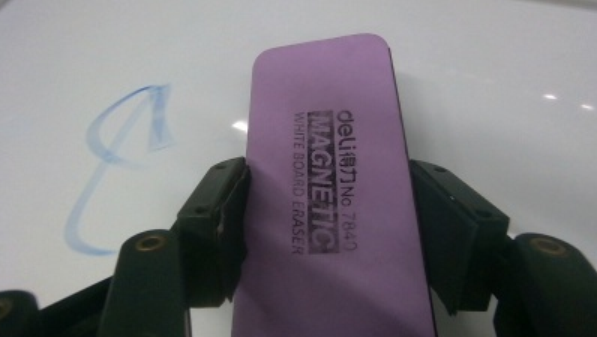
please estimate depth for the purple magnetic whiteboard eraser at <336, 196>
It's roughly 8.4 centimeters from the lens.

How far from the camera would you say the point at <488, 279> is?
It's about 7.0 centimeters away.

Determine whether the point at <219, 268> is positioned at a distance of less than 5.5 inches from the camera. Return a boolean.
True

